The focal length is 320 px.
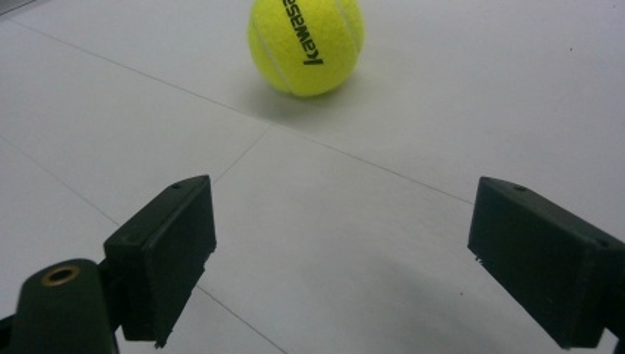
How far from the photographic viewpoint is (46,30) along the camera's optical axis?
12.08 inches

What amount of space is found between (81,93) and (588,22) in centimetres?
37.0

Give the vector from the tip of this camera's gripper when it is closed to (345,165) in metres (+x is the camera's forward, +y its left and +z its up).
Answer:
(0.053, -0.009, 0.012)

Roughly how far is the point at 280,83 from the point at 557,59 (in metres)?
0.180

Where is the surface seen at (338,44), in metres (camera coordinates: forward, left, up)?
(0.164, -0.014, 0.068)

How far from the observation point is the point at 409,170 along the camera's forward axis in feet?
0.524

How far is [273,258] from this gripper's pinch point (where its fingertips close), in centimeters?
4.5

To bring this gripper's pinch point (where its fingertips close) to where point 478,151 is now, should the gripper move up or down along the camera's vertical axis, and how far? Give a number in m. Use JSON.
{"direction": "up", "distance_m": 0.020}

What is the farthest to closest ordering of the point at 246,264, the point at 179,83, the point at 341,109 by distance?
the point at 179,83, the point at 341,109, the point at 246,264

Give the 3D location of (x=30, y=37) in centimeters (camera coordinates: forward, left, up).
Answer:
(29.9, 26.4, 13.0)

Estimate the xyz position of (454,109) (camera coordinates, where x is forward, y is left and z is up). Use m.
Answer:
(0.184, -0.082, 0.039)

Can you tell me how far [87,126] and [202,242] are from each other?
17.2cm

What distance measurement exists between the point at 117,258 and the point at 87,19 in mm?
353

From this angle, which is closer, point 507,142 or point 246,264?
point 246,264

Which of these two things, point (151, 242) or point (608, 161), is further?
point (608, 161)

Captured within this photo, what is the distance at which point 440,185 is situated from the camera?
0.152m

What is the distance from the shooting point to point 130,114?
0.210 m

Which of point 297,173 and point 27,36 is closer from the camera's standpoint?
point 297,173

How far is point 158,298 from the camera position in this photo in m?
0.067

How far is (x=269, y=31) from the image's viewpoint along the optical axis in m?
0.161

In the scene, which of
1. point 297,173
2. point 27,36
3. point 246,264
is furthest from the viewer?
point 27,36

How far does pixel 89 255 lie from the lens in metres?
0.145

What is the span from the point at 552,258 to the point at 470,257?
65 millimetres

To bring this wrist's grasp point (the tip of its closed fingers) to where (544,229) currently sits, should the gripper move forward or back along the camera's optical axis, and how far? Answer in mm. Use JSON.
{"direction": "back", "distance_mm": 44}

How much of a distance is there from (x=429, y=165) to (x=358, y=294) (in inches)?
2.94

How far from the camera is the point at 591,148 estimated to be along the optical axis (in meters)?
0.158

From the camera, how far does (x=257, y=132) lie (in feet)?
0.616
